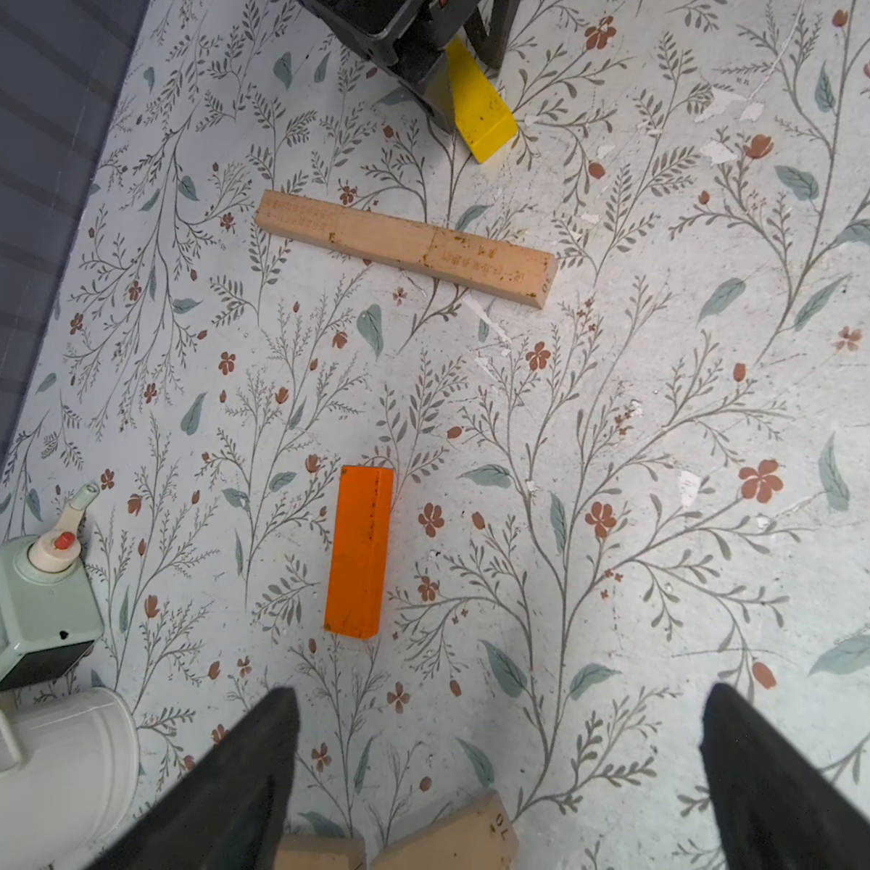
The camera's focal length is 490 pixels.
How far must the arm move sideways so the gripper is aligned with the orange block at column 359, row 550? A rough figure will do.
Left 77 millimeters
How far away from the viewer does the orange block at column 359, row 550 sit? A rough figure will do.
274 millimeters
